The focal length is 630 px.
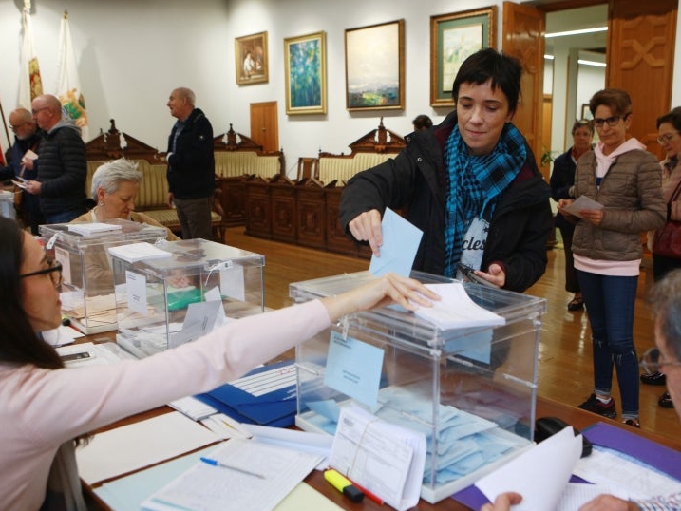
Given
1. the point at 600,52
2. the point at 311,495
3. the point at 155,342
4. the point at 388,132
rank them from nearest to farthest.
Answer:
the point at 311,495 → the point at 155,342 → the point at 388,132 → the point at 600,52

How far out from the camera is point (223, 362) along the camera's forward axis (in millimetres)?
1110

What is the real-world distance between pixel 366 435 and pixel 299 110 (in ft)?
28.9

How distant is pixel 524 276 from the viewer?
176 cm

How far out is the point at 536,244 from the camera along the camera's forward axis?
1.84 metres

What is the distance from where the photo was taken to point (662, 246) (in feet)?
10.6

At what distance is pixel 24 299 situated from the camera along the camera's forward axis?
1.12 m

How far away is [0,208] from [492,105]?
3709mm

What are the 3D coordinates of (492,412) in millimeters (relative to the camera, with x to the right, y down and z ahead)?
(323, 334, 1335)

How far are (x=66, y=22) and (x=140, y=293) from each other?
329 inches

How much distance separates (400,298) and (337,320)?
135 mm

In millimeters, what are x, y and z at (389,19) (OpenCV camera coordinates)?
(634, -3016, 8113)

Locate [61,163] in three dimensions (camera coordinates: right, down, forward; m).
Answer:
(-1.90, -0.62, 4.38)

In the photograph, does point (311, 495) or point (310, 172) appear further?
point (310, 172)

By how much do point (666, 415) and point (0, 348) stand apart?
9.62 feet

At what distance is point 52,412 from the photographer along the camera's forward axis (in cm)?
100

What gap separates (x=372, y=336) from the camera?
123 cm

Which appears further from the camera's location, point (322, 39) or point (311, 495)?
point (322, 39)

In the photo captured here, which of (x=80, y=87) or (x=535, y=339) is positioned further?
(x=80, y=87)

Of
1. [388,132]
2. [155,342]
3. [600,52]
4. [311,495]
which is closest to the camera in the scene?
[311,495]

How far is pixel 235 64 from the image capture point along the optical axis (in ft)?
35.1

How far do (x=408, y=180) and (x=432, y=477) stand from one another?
0.97 metres

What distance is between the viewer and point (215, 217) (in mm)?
7474
